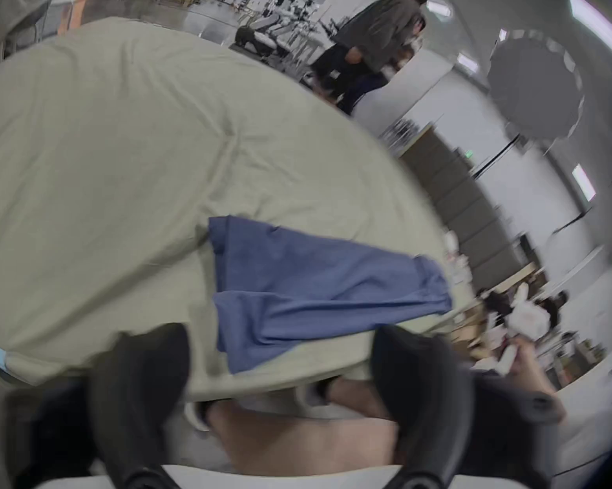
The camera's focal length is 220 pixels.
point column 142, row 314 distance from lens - 0.146 meters
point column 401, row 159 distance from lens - 1.515 meters
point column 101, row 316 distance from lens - 0.119 meters
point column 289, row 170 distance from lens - 0.406 meters
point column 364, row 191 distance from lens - 0.604 meters
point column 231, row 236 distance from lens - 0.233 meters
